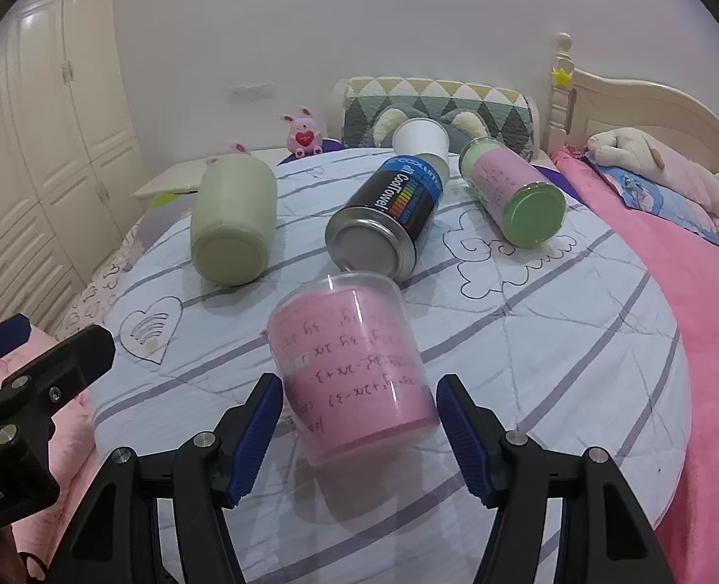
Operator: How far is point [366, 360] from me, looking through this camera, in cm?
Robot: 10.3 cm.
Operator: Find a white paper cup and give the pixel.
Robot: [420, 138]
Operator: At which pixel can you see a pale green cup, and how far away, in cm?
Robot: [233, 222], 19.3 cm
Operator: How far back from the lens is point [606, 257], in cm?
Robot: 22.6 cm.
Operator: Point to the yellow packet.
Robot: Yellow packet not visible.
